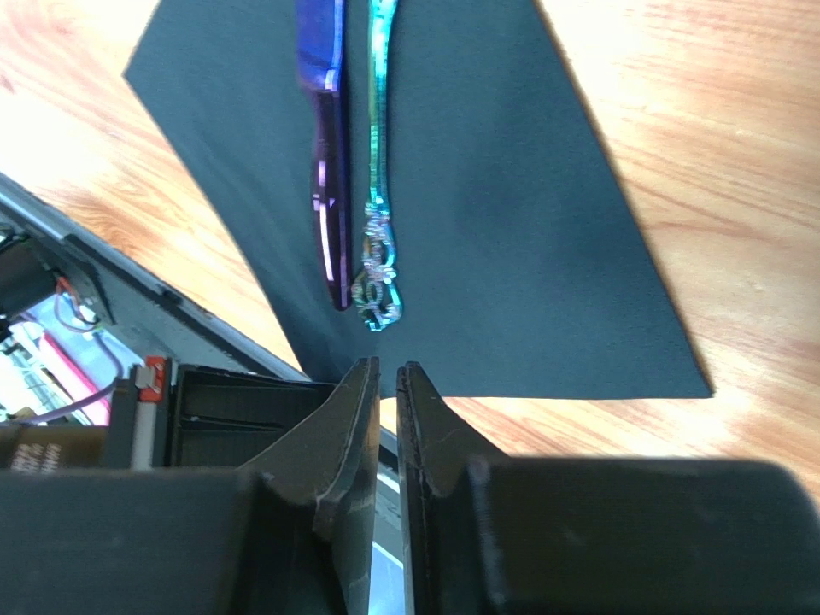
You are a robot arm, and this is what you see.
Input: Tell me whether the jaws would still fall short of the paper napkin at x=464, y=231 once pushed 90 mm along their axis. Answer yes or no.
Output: no
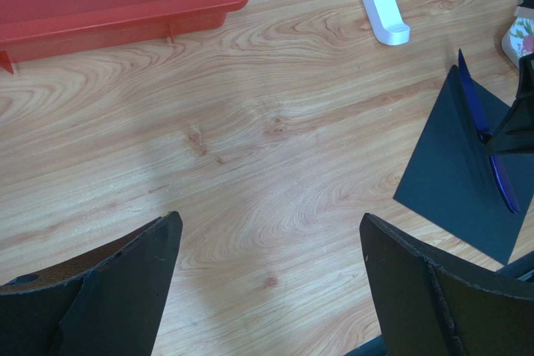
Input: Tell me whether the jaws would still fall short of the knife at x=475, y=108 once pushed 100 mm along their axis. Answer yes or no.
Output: yes
